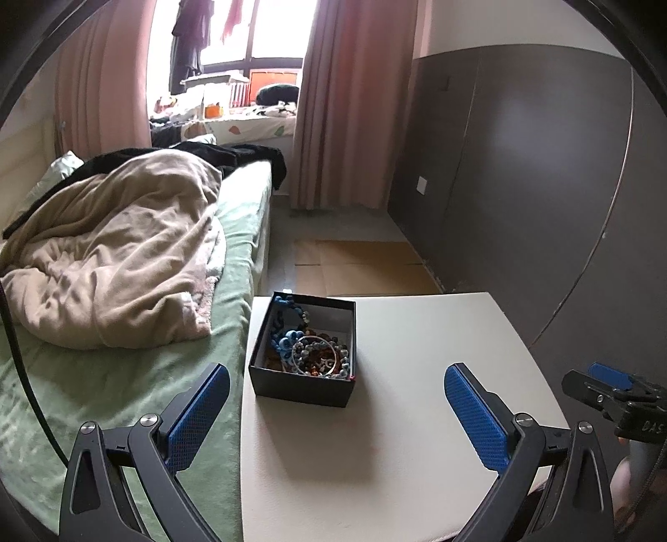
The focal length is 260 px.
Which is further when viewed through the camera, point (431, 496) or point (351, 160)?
point (351, 160)

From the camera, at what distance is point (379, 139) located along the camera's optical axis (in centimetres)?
137.0

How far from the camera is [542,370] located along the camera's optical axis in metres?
0.57

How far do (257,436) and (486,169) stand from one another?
1.07 metres

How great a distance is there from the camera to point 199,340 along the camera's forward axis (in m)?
0.31

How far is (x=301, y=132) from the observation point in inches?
50.11

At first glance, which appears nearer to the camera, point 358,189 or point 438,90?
point 438,90

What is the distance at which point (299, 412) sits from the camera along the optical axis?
0.25 meters

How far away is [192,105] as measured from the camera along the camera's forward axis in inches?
58.97

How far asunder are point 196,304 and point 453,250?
1053 mm

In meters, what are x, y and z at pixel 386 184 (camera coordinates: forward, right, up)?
(1.608, 0.344, 0.706)

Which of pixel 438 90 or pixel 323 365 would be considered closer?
pixel 323 365

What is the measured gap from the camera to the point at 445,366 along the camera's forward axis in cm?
31.6

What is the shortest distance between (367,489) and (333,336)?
0.20m

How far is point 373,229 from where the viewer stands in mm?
1566

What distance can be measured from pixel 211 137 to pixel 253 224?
0.95m

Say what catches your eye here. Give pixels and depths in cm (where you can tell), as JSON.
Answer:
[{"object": "black open box", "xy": [301, 382], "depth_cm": 23.2}, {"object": "white table", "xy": [409, 442], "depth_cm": 23.4}, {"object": "bed", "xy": [125, 387], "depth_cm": 22.4}, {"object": "dark wall", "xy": [542, 187], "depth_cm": 55.1}, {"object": "beige blanket", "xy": [113, 258]}]

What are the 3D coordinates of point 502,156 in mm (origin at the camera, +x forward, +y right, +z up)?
(690, 605, 481)
